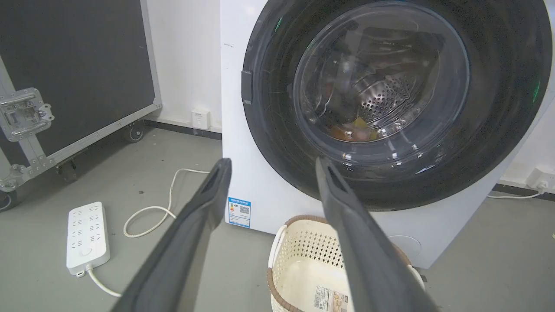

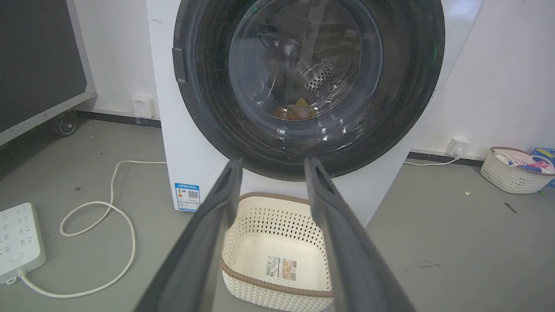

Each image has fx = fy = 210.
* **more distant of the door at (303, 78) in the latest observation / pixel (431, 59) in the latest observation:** door at (303, 78) in the latest observation
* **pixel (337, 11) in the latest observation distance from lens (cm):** 38.4
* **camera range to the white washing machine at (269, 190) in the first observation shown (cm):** 56.4
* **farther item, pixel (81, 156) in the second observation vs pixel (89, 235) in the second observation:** pixel (81, 156) in the second observation
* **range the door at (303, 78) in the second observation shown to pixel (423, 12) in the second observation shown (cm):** 23.9
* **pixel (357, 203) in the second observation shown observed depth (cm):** 62.1
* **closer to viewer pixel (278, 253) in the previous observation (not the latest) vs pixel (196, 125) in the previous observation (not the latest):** pixel (278, 253) in the previous observation (not the latest)
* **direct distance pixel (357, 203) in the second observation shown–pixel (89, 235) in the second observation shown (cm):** 77.4
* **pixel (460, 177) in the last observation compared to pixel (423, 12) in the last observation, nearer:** pixel (423, 12) in the last observation
